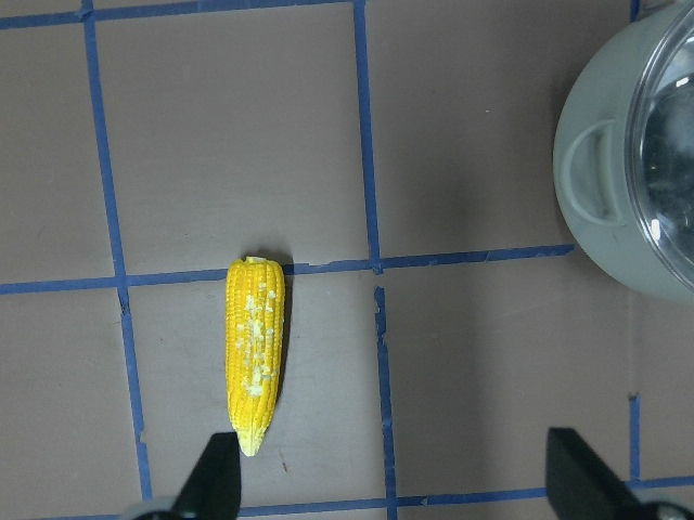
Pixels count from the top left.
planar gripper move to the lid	right: 24.0 cm and up: 14.9 cm
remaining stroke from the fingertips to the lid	27.0 cm
